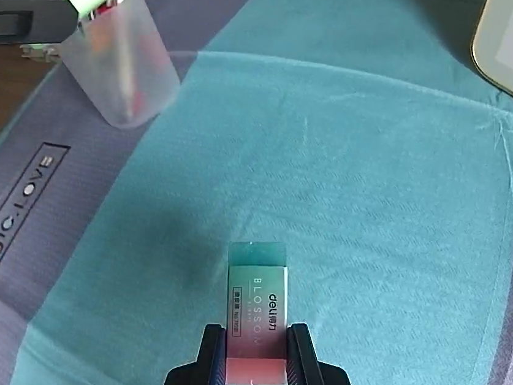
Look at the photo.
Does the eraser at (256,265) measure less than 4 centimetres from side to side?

yes

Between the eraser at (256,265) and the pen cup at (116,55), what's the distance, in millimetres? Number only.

175

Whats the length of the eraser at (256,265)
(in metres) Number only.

0.048

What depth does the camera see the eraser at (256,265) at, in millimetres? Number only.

127

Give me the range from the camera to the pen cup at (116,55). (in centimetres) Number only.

21.0

